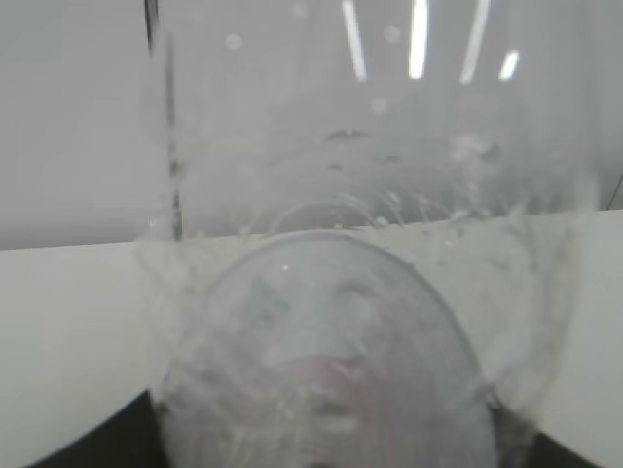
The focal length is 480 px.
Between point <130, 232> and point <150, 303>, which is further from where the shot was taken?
point <130, 232>
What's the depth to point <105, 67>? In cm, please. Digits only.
28.3
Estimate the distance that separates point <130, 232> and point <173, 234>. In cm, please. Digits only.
3.5
